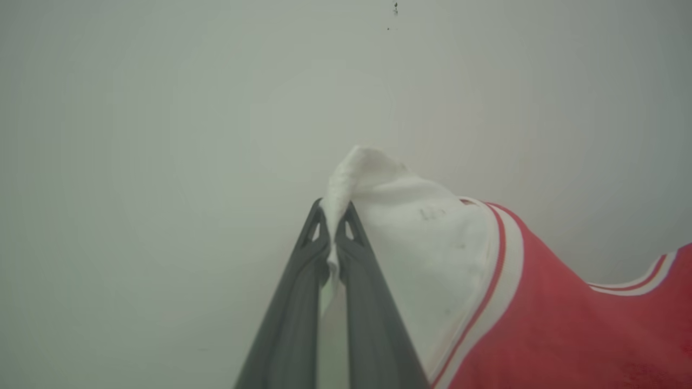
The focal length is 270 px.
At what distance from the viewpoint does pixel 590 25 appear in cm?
33.4

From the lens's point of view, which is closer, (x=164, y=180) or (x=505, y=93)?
(x=164, y=180)

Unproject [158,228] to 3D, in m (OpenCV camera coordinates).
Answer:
(-0.186, 0.043, 0.263)

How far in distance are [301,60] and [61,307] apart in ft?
1.199

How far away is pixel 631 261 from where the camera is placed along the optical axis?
0.343 metres

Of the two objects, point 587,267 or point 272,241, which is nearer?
point 272,241

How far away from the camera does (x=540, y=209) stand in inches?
12.18

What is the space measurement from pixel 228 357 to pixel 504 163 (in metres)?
0.388

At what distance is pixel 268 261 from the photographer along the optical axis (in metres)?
0.283

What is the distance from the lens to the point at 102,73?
0.765 feet

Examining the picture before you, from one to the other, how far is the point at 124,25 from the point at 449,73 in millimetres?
327

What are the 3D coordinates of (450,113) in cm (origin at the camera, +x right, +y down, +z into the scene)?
(11.6, -7.9, 28.9)

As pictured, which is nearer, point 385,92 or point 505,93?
point 385,92

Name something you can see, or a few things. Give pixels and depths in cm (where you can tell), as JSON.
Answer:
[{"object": "pale wall", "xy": [162, 134], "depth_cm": 24.6}, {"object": "garment", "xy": [552, 324]}]

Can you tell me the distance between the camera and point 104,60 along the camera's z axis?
0.768 feet

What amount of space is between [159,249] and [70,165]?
11.4 centimetres

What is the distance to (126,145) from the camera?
0.244 meters

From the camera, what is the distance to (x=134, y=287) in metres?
0.273
